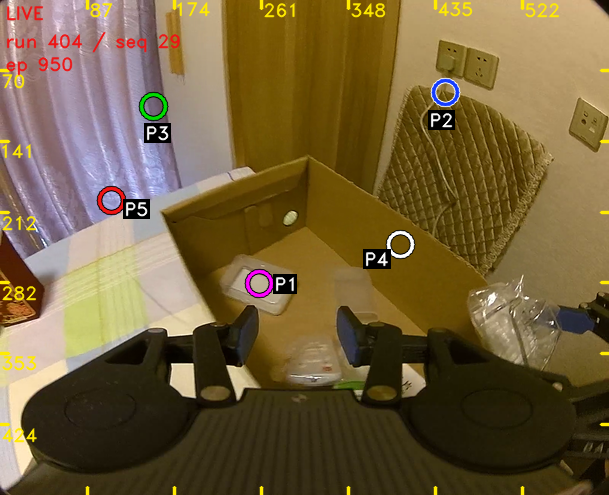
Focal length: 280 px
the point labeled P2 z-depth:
562 millimeters
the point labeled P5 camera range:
1210 millimeters
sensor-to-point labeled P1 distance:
372 millimeters
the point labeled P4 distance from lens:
304 millimeters
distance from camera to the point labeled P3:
1070 millimeters
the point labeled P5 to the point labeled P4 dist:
1421 millimeters
